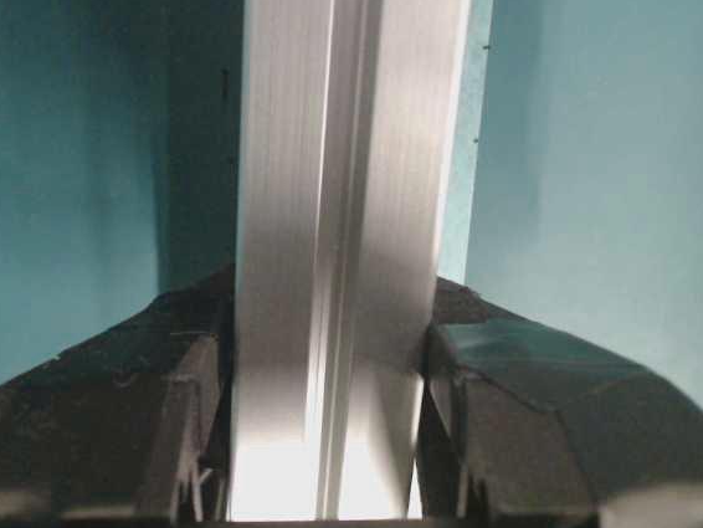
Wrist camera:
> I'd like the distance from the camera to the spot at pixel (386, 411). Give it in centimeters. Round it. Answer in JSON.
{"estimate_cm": 12}
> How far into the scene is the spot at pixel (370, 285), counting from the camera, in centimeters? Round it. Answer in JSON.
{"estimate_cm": 11}
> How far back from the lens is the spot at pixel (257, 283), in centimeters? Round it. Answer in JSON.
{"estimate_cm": 11}
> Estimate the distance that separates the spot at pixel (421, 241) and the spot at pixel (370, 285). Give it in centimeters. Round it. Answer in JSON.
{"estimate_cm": 1}
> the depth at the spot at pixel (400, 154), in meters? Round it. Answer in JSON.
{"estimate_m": 0.11}
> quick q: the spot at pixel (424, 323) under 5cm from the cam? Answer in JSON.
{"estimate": false}
